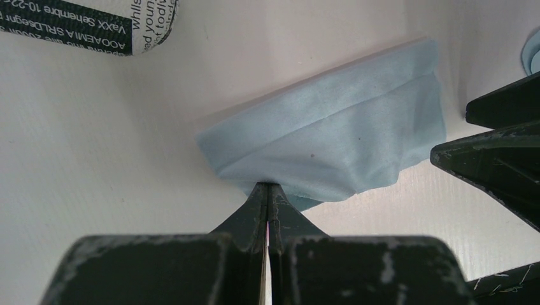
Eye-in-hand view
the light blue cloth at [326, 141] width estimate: 7.1 centimetres.
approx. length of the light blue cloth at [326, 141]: 13.2 centimetres.
